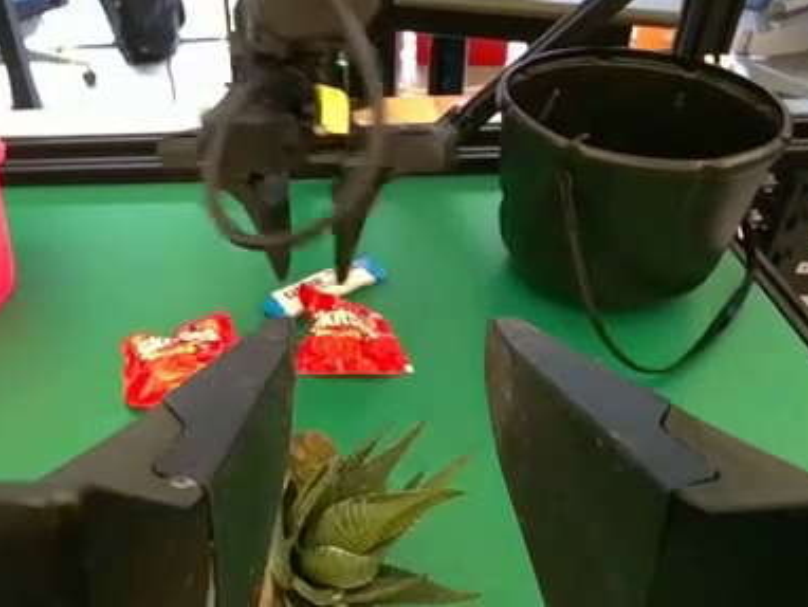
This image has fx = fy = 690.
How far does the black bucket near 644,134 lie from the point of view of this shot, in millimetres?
527 millimetres

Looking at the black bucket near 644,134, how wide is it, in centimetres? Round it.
16 centimetres

